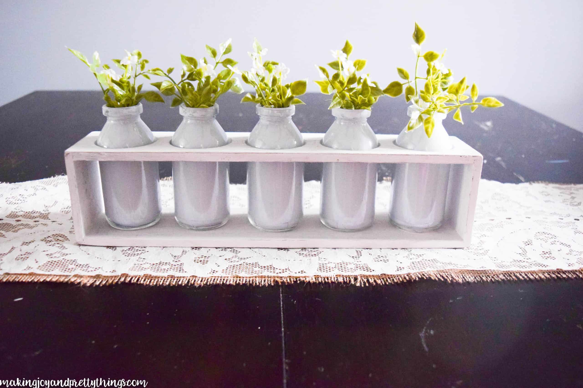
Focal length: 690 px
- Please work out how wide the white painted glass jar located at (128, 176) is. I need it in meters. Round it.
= 0.06
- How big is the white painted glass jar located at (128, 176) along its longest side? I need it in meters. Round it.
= 0.12
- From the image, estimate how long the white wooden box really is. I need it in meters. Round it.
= 0.40
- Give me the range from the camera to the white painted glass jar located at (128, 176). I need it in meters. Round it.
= 0.68
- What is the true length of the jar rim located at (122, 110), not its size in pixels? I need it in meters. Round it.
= 0.04
